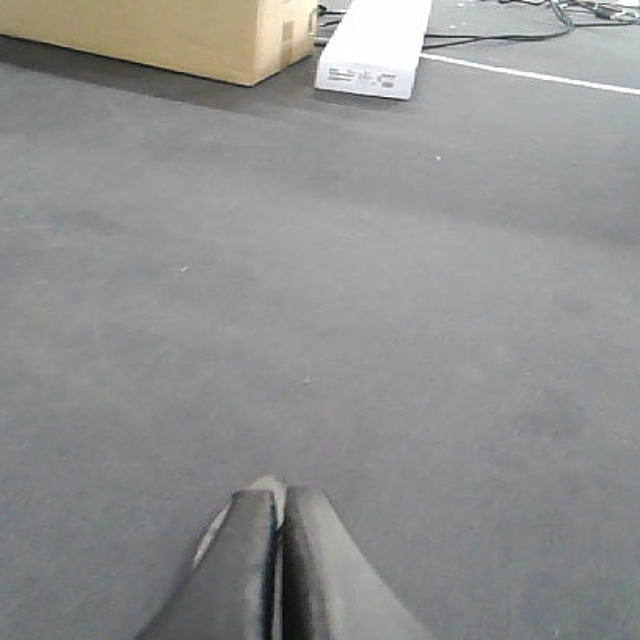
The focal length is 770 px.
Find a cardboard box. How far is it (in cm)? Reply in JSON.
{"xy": [228, 40], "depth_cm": 109.4}
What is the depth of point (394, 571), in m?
0.416
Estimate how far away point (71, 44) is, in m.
1.193
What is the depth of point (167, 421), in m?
0.503
